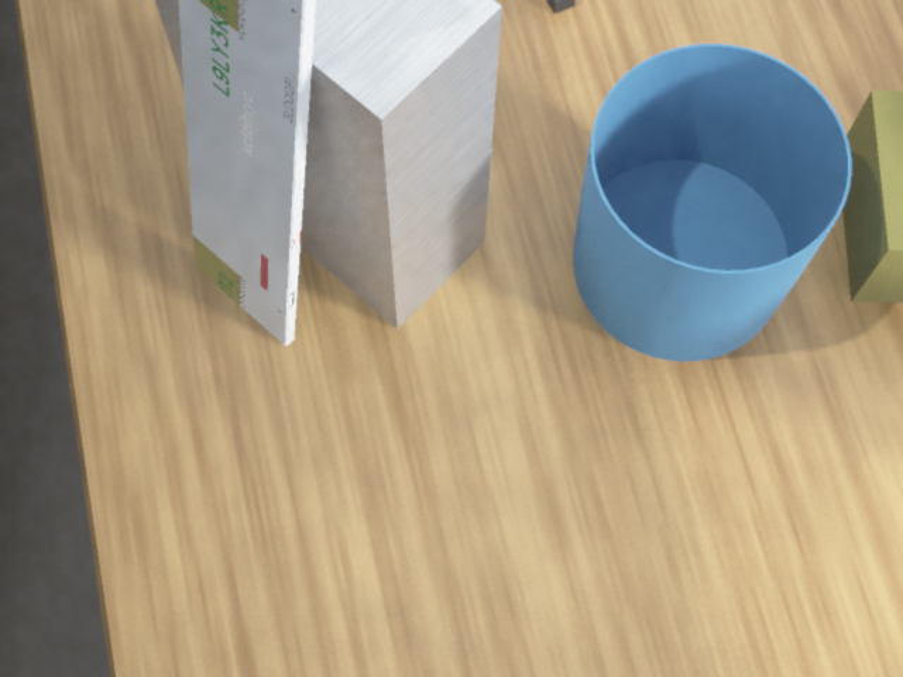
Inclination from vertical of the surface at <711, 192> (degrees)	90
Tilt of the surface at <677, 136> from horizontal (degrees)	88
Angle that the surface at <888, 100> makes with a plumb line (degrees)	90
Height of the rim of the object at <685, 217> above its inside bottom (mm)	72
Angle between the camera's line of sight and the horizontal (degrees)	69
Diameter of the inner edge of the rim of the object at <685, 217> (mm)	78
